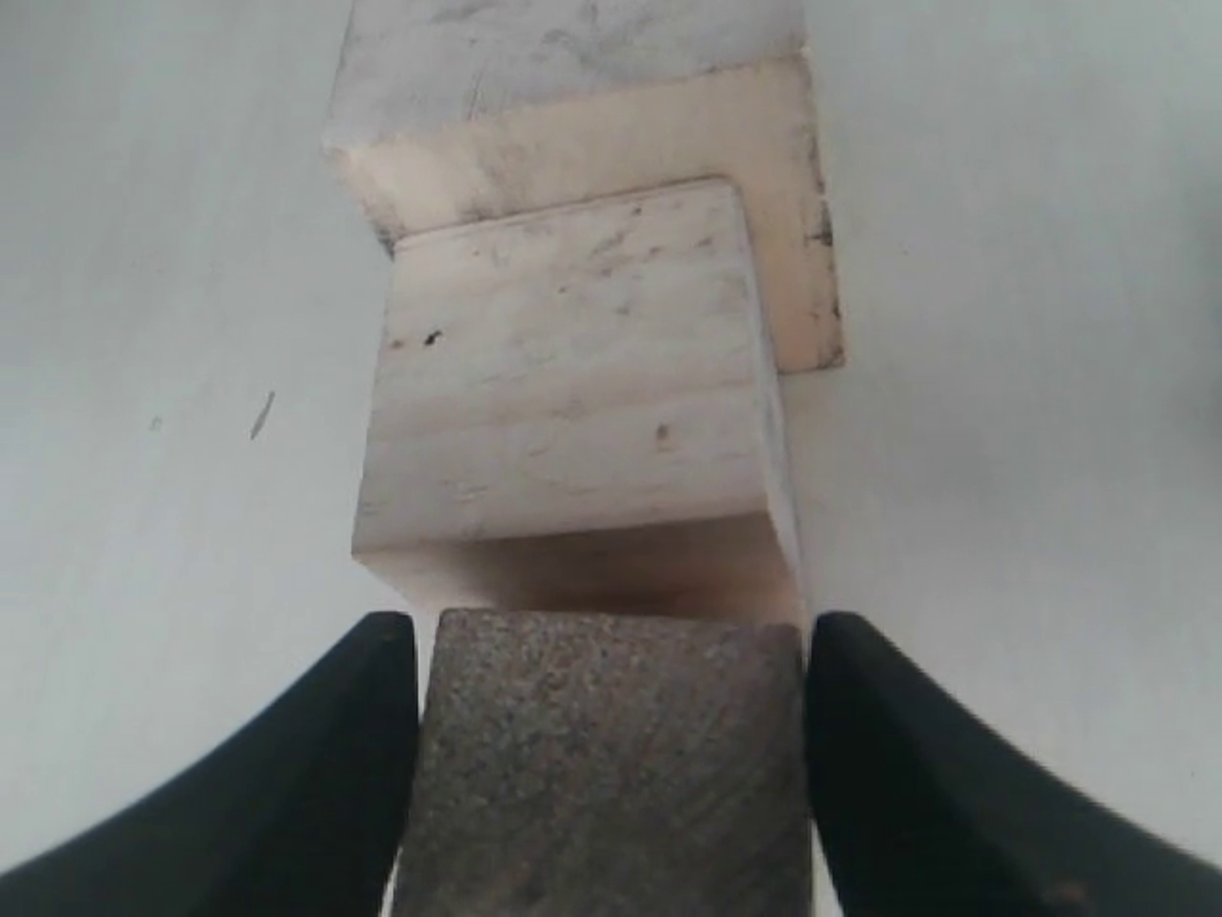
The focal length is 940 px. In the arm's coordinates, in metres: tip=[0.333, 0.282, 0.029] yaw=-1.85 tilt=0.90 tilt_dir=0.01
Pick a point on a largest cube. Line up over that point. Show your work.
Largest cube: pixel (575, 77)
Going straight down, the gripper lands at: (620, 686)
Gap right in the picture ≈ 0.001 m
Gap up in the picture ≈ 0.080 m
Picture right, in the arm's axes = (cos(yaw), sin(yaw)) = (cos(-1.85), sin(-1.85)) = (-0.276, -0.961)
Picture up, in the arm's axes = (-sin(yaw), cos(yaw)) = (0.961, -0.276)
Move = gap right × picture right + gap up × picture up = 0.001 × (-0.276, -0.961) + 0.080 × (0.961, -0.276) = (0.077, -0.023) m
Target = tip + move = (0.333, 0.282) + (0.077, -0.023) = (0.410, 0.259) m
Distance to move = √(0.077² + (-0.023)²) = 0.080 m
Lined up to begin with (within 0.02 m)? 0.080 ≥ 0.02, so no
